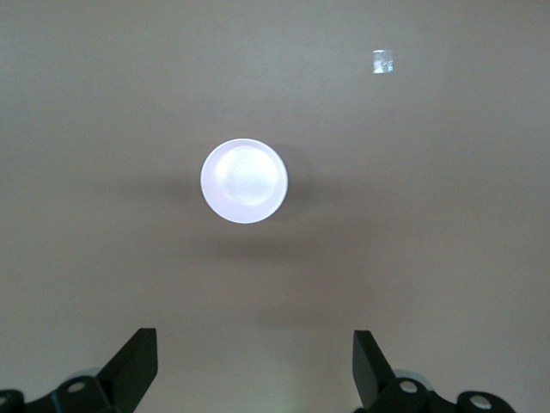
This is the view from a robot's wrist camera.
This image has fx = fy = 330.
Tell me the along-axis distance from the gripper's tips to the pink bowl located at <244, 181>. 13.8 in
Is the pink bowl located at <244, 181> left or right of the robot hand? Left
